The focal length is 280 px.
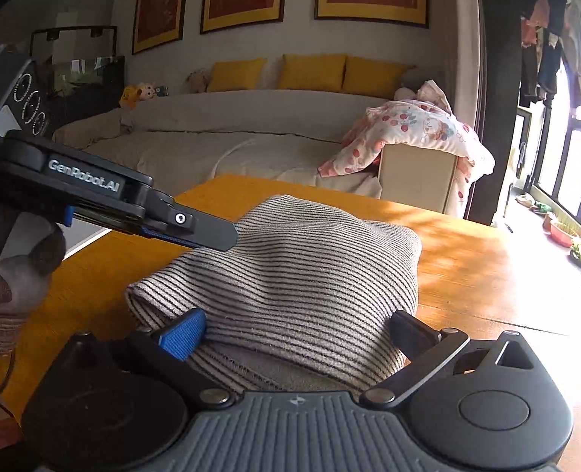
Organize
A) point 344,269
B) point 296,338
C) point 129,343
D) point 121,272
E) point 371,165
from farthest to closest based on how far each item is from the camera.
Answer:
point 371,165 → point 121,272 → point 344,269 → point 296,338 → point 129,343

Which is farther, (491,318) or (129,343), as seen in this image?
(491,318)

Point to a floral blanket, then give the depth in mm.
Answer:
[413, 131], 704 mm

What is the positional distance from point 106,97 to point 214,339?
288.2cm

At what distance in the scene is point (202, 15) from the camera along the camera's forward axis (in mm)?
1602

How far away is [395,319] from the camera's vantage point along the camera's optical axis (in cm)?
12.2

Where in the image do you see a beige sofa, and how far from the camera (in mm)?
(225,139), 1329 mm

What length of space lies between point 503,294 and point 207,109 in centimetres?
191.1

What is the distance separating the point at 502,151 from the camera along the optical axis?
39.86 inches

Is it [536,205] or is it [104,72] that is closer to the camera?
[104,72]

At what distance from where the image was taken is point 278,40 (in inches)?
59.53

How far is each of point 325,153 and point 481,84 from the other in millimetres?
750

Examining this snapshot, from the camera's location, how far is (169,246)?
31.2 cm

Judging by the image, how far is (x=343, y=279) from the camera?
0.438ft

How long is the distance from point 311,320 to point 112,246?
11.85 inches

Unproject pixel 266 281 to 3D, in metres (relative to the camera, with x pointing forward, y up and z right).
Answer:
(0.141, -0.023, -0.012)

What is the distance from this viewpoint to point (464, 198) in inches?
31.52

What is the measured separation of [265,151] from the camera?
111.2 centimetres

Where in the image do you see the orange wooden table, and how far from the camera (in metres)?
[481,264], 0.303 metres

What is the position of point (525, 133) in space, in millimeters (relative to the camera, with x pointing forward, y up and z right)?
(2547, 1400, 3064)
